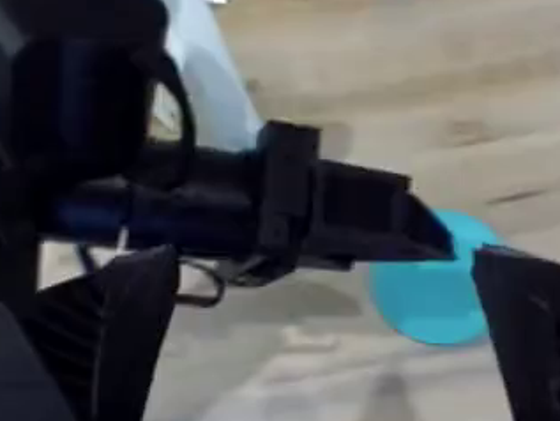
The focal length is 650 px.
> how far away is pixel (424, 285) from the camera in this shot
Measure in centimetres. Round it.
approx. 53 centimetres
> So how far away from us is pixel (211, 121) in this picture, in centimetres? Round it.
approx. 33 centimetres
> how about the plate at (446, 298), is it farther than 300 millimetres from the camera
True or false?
true
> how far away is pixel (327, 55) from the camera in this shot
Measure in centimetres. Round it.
approx. 64 centimetres
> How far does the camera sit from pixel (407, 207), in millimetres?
approx. 319 millimetres
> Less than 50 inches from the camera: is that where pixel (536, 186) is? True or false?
true
